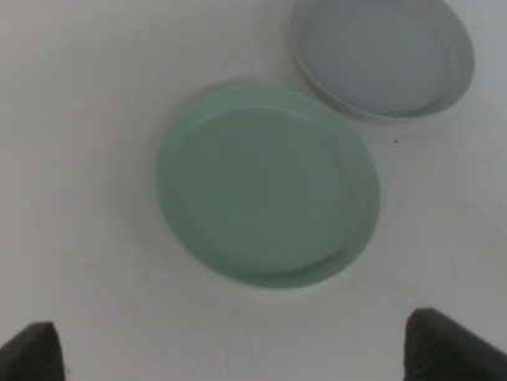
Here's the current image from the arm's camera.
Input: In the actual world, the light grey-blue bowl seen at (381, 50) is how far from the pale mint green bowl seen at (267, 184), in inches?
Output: ~9.0 inches
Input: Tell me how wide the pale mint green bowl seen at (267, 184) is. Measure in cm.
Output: Looks like 18.2 centimeters.
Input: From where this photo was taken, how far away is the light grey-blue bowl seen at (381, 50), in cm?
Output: I'd estimate 58.5 centimeters.
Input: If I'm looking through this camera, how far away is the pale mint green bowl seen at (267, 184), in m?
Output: Its depth is about 0.464 meters.
